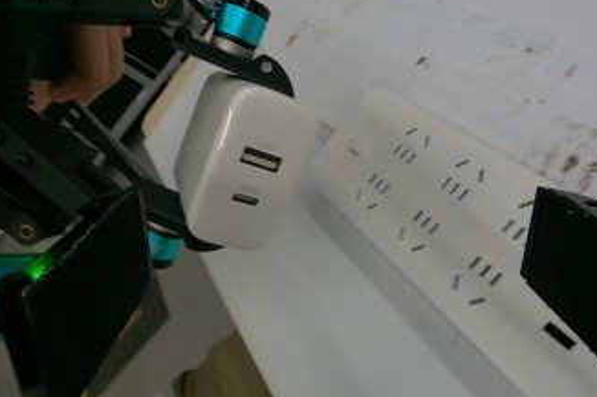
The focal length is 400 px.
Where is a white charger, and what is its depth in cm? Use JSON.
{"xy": [251, 132], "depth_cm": 10.6}
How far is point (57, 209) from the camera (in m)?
0.131
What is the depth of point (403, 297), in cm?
24.9
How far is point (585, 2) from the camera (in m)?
0.251
